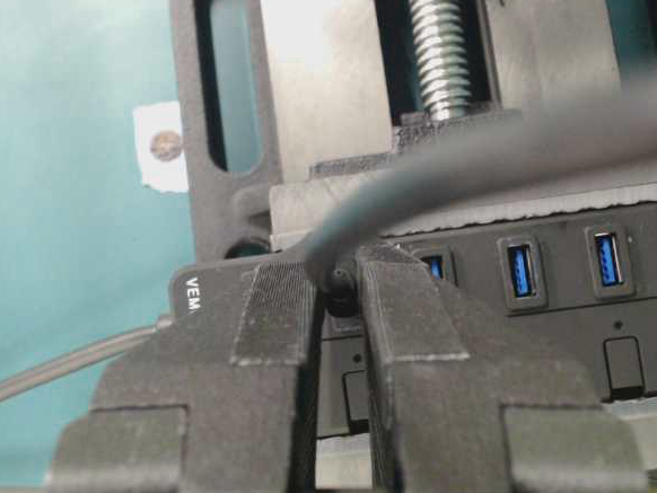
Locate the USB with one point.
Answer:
(342, 291)

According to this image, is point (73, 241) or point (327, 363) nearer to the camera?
point (327, 363)

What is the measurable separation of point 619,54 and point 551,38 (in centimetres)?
4.1

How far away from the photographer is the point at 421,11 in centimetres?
19.7

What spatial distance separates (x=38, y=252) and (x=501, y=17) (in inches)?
6.42

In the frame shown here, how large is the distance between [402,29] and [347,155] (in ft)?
0.17

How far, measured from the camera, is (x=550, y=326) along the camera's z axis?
0.573ft

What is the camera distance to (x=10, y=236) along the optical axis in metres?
0.24

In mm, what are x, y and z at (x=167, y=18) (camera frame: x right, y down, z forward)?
(-53, -76, 245)

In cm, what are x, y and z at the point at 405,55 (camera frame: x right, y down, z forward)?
(2.4, -6.0, 23.1)

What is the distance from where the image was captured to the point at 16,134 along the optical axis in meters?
0.25

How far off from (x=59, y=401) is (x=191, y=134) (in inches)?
3.78

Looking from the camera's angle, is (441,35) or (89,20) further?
(89,20)

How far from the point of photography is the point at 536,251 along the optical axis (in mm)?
175

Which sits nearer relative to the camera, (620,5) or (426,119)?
(426,119)

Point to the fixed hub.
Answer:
[567, 300]

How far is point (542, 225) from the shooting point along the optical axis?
0.18m

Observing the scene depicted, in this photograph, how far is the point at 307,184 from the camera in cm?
18.3

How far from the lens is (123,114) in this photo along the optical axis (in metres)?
0.24
